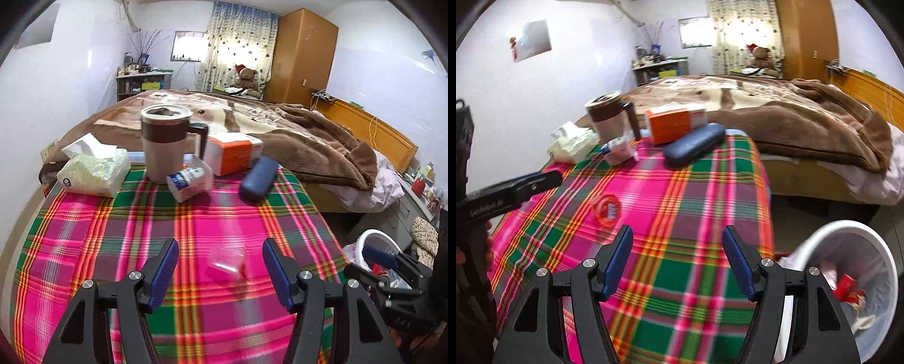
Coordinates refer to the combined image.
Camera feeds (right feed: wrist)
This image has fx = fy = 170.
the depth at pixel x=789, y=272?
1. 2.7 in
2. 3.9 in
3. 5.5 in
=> 1
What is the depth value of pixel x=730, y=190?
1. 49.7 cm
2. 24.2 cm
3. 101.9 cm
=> 2
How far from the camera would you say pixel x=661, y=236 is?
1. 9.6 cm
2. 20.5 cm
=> 2
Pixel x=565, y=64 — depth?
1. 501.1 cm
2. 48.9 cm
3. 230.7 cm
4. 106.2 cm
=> 4
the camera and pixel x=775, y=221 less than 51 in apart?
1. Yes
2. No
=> 1
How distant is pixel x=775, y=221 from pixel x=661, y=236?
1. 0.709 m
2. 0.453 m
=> 1
